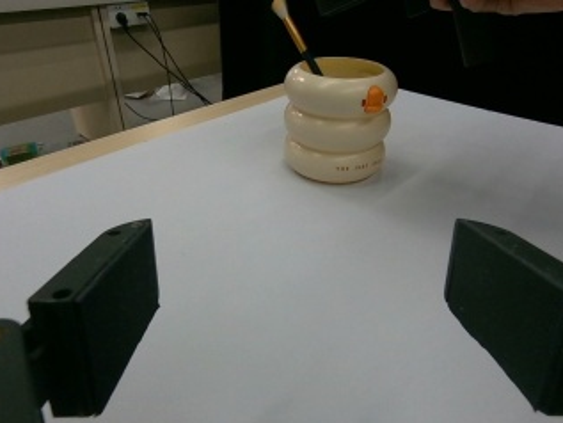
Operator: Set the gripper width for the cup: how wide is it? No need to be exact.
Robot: Roughly 10 cm.
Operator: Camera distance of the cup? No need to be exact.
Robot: About 34 cm.
